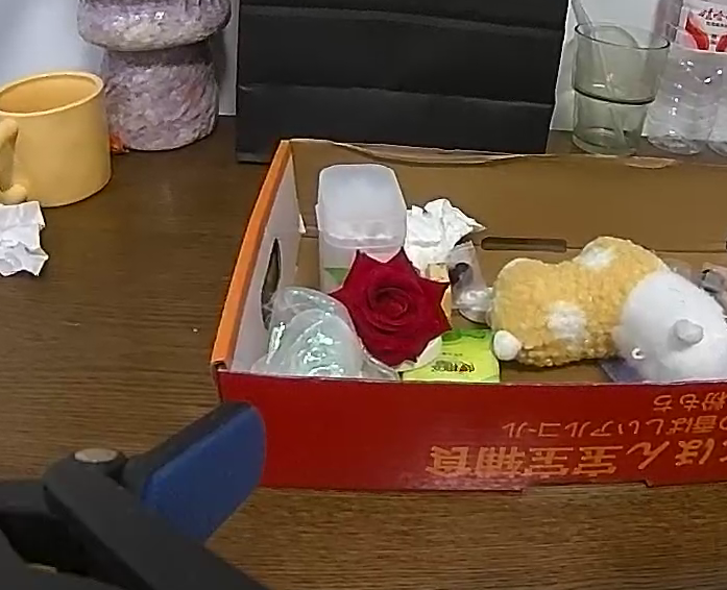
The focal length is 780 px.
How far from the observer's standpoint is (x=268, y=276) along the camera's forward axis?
1.363 ft

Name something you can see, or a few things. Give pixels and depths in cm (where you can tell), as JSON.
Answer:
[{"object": "small green packet", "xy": [453, 368]}, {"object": "translucent plastic tub", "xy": [359, 201], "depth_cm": 40.9}, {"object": "red rose bloom", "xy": [395, 300], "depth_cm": 37.6}, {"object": "yellow ceramic mug", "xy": [49, 144], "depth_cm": 53.6}, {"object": "dark wooden tabletop", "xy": [101, 352], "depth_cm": 43.1}, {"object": "clear crinkly plastic wrapper", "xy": [305, 337]}]

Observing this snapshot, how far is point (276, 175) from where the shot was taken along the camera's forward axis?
0.451m

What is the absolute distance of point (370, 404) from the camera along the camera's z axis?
1.031 ft

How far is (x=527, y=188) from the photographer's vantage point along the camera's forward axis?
0.505 meters

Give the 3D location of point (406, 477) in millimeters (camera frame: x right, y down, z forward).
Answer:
(17, 82, 343)

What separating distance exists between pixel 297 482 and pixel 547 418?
11.6 centimetres

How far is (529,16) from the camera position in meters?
0.560

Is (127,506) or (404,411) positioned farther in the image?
(404,411)

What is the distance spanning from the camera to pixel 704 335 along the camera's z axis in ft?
1.142

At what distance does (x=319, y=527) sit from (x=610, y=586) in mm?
127

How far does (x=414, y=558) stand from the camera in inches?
12.63

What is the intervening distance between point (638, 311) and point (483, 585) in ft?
0.523

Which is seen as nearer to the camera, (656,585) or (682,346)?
(656,585)

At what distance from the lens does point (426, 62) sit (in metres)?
0.589

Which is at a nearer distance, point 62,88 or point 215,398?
point 215,398

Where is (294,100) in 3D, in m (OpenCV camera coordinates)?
(-0.057, -0.153, 0.609)

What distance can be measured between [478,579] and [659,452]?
100 millimetres
